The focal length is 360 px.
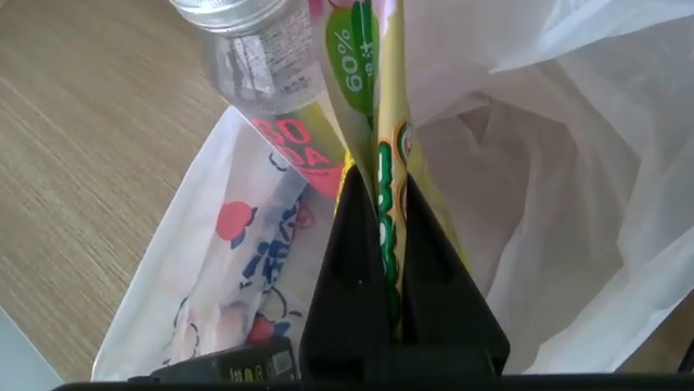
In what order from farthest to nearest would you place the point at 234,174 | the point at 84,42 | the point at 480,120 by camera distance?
1. the point at 84,42
2. the point at 480,120
3. the point at 234,174

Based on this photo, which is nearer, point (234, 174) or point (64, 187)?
point (234, 174)

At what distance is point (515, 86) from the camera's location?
266mm

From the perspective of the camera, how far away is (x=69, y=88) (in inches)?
12.97

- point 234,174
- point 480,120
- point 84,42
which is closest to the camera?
point 234,174

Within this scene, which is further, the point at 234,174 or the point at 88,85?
the point at 88,85

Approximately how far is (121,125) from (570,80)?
1.217ft

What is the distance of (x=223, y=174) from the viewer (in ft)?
0.675

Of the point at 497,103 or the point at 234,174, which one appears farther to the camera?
the point at 497,103

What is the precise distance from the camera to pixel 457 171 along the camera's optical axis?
25.8 cm

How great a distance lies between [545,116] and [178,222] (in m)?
0.257

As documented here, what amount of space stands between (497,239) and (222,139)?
188 millimetres

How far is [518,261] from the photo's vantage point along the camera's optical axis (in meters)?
0.233

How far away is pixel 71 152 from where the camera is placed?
1.013ft

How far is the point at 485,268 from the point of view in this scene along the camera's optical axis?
9.29 inches

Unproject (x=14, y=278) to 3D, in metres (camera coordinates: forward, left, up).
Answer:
(0.282, 0.271, -0.069)

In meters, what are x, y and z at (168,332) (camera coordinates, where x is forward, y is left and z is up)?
(0.196, 0.101, -0.078)

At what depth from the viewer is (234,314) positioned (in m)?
0.246

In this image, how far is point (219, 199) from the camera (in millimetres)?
209

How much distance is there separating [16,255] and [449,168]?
1.171ft

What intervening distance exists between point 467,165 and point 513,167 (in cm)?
3.1

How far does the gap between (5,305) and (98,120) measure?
0.546 ft

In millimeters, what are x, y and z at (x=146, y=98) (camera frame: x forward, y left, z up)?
(313, 180, 85)
